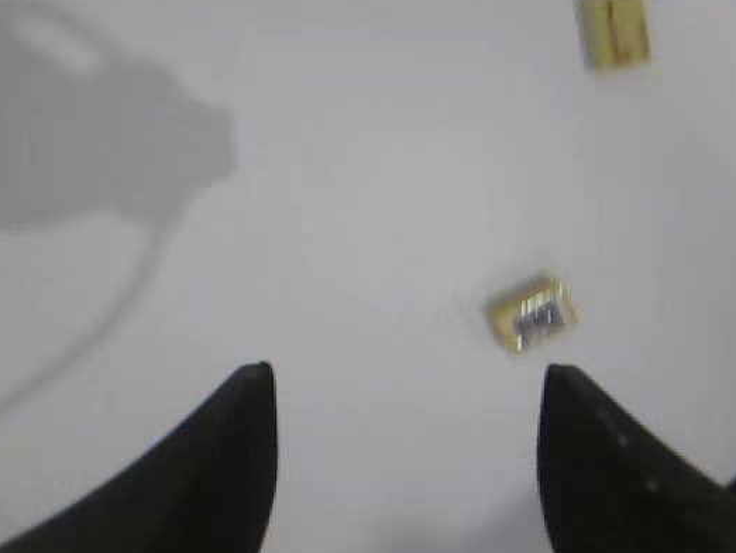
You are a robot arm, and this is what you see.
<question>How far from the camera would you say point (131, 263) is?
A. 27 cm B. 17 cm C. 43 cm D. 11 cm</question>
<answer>A</answer>
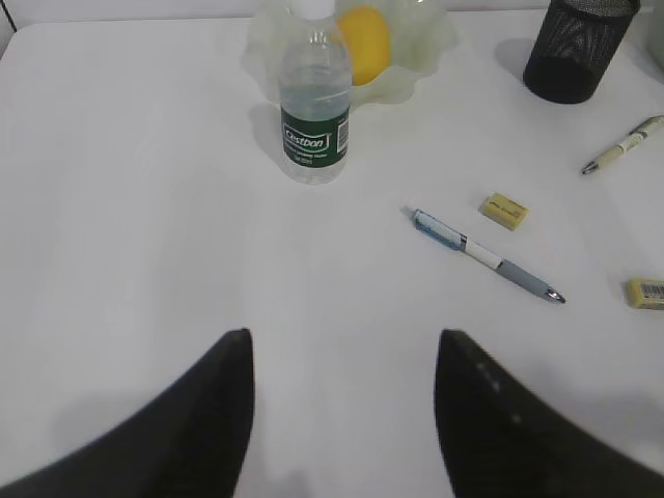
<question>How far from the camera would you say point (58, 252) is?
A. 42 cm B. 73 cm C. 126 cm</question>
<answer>A</answer>
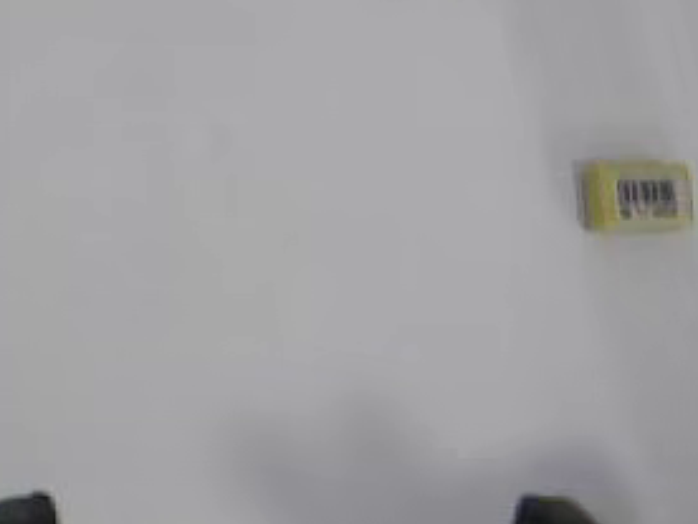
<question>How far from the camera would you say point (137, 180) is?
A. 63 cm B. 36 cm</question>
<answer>B</answer>
